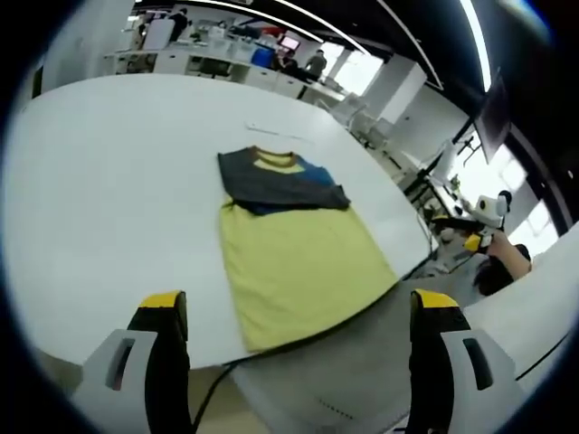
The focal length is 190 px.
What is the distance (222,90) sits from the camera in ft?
2.342

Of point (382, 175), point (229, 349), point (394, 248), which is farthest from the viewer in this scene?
point (382, 175)

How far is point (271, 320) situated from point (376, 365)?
219 mm

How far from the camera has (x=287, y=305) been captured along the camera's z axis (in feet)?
0.843

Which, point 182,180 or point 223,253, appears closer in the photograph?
point 223,253

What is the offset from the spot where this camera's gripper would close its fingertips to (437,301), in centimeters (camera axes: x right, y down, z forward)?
(8.1, 0.0, -4.7)

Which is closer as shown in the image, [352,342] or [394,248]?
[352,342]

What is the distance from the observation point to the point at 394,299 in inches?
14.45

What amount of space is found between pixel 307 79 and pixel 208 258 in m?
3.133

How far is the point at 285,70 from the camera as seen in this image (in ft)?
7.008

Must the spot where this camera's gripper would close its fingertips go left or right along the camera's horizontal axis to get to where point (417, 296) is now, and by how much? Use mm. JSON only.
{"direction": "right", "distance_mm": 74}

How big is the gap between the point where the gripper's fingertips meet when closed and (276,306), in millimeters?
151

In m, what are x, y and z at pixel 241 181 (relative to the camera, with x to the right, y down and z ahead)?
(-0.115, -0.064, 0.376)

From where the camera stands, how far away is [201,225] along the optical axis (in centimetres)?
27.6

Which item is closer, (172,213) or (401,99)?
(172,213)

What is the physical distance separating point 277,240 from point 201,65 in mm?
3370

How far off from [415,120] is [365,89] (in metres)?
1.656

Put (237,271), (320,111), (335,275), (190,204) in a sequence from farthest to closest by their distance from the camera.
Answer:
(320,111) → (335,275) → (190,204) → (237,271)

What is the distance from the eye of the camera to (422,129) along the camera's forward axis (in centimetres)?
367.0

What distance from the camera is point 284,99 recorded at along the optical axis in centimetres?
100.3

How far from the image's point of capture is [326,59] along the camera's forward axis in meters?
3.919

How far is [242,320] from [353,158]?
776 mm

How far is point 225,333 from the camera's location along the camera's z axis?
0.631ft

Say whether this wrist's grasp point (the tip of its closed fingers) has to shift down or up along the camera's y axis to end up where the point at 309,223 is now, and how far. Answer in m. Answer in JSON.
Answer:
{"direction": "up", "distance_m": 0.027}

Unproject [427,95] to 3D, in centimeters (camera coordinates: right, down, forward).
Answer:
(332.5, -300.1, 336.6)

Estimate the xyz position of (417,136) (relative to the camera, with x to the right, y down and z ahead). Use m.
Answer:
(2.982, -1.880, 3.821)

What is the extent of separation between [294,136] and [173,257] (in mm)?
581
